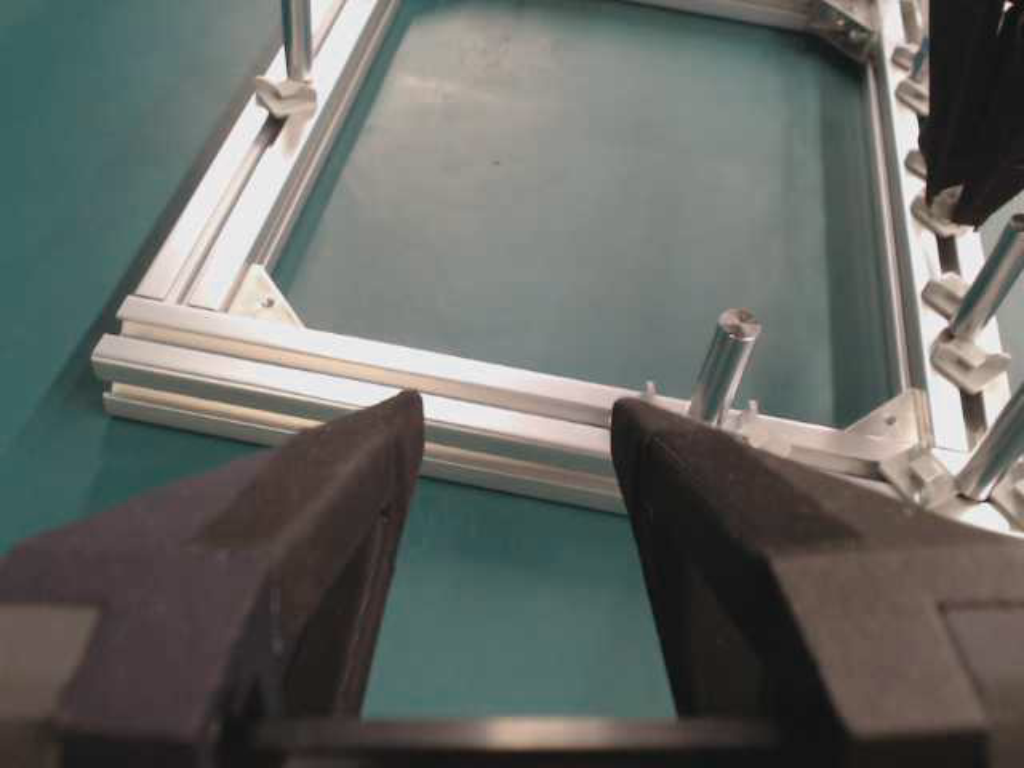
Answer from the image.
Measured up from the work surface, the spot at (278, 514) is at 21.6 centimeters.
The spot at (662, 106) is 0.0 centimeters above the work surface.
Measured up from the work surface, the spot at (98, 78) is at 0.0 centimeters.
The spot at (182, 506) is 21.5 centimeters above the work surface.
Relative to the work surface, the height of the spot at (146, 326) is 2.6 centimeters.
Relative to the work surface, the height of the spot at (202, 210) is 2.5 centimeters.
